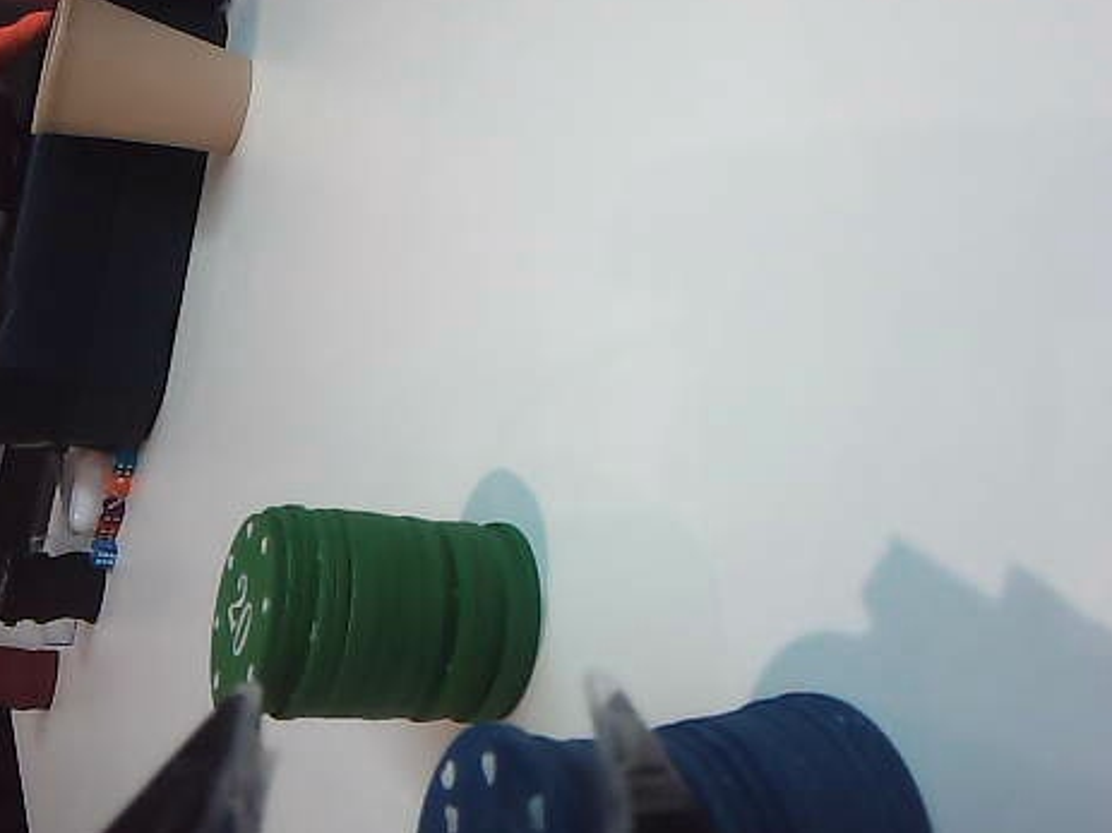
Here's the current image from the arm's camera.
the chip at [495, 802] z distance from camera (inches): 4.7
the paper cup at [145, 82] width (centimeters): 5.9
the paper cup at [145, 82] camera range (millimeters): 525
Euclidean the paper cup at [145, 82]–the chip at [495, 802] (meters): 0.468
